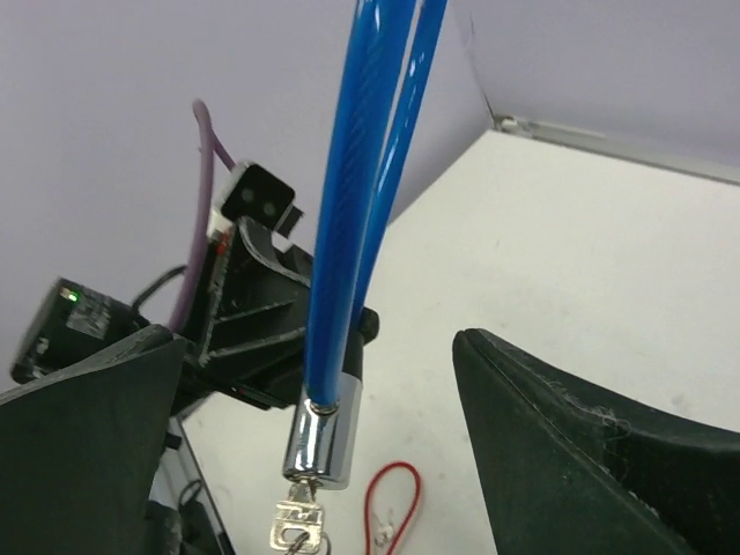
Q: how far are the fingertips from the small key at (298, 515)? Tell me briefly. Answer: The straight-line distance between the gripper tips and the small key at (298, 515) is 6.7 cm.
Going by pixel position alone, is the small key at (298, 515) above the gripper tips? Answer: No.
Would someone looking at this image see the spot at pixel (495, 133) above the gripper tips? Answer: Yes.
